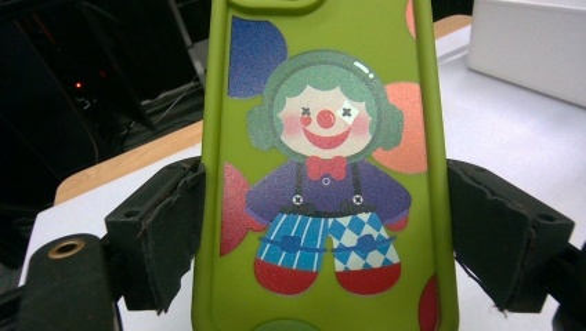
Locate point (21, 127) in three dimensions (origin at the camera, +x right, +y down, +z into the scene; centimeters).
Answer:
(-96.8, -13.8, 106.1)

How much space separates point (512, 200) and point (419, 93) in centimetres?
3.8

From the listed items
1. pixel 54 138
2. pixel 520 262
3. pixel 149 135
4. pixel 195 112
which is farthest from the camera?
pixel 195 112

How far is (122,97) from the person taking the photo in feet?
5.07

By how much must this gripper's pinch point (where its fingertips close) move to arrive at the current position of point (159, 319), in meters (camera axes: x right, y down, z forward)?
(-0.113, 0.111, 0.116)

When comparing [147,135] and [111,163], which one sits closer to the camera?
[111,163]

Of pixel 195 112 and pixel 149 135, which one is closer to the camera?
pixel 149 135

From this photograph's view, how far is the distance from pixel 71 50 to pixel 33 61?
70.5cm

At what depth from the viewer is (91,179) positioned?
16.55 inches

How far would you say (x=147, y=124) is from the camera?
5.030ft

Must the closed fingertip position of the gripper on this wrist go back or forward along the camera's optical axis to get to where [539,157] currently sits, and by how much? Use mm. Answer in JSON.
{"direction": "forward", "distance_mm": 162}

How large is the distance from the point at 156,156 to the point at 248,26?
1.245 ft

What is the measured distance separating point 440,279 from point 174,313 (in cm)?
21.6

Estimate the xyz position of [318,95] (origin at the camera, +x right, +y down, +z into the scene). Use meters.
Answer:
(0.007, -0.020, 0.087)

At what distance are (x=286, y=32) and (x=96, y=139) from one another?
1.48m

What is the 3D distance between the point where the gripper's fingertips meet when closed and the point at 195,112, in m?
1.86

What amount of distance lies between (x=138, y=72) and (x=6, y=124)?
3.331 ft

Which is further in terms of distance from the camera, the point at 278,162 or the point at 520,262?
the point at 278,162

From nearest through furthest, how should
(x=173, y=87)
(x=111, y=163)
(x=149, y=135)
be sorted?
(x=111, y=163) → (x=149, y=135) → (x=173, y=87)

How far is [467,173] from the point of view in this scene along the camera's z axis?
0.259 feet

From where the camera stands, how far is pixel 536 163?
27.2 cm

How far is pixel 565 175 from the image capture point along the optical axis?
25.6 cm

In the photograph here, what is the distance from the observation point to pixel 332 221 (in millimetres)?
81

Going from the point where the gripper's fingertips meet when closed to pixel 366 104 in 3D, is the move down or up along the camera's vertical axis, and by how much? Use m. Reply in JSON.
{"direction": "up", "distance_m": 0.025}

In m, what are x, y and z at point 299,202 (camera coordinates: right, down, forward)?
(0.002, 0.010, 0.082)

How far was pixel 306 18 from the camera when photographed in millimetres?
92

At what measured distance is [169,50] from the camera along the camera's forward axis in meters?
1.92
